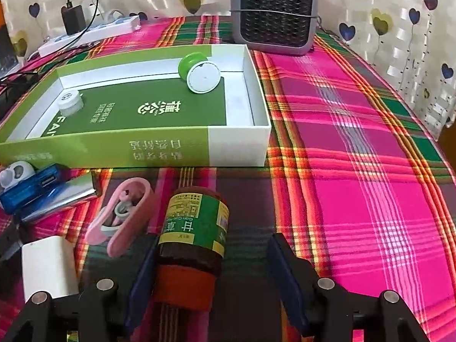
[INFO] estimated width of the brown bottle: 0.03m.
[INFO] 3D distance between the spool seen at (x=200, y=73) and the brown bottle seen at (x=194, y=230): 0.15m.
[INFO] the box seen at (x=238, y=142) distance from viewpoint: 0.14m.
[INFO] which farther the brown bottle or the spool seen at (x=200, y=73): The spool.
